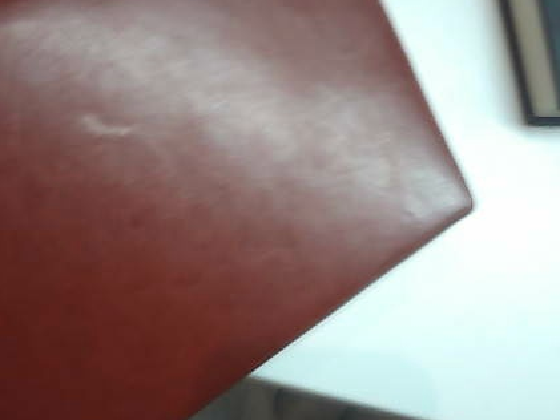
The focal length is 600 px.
estimated depth of the spot at pixel 367,41 ... 261 millimetres.
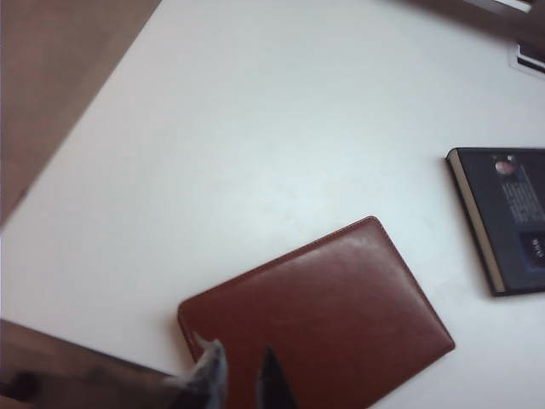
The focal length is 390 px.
estimated depth of the red book at 323,314 ... 350 millimetres.
